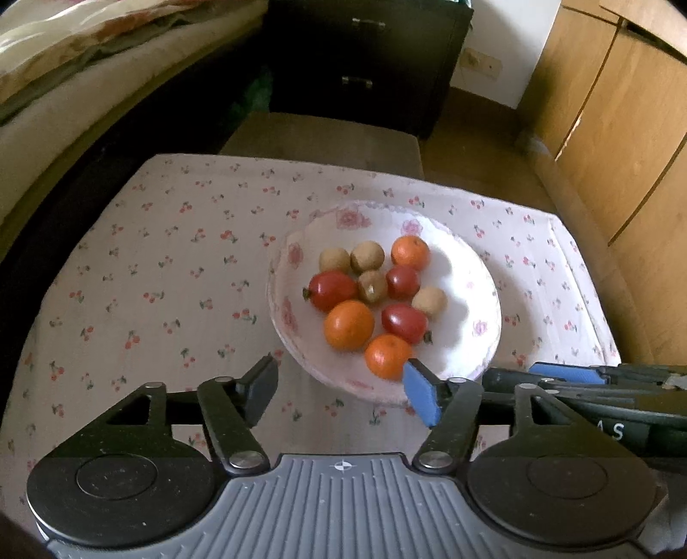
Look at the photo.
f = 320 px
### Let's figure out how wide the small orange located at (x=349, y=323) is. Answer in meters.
about 0.036 metres

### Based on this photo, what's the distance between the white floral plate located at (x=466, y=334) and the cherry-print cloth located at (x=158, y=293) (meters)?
about 0.255 metres

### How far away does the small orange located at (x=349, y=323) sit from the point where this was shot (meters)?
about 0.213 metres

